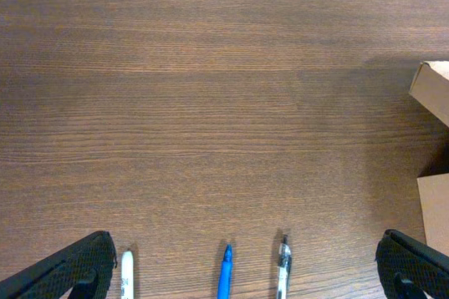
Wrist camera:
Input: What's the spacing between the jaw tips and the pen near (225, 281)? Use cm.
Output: 20.9
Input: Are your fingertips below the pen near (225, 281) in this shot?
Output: no
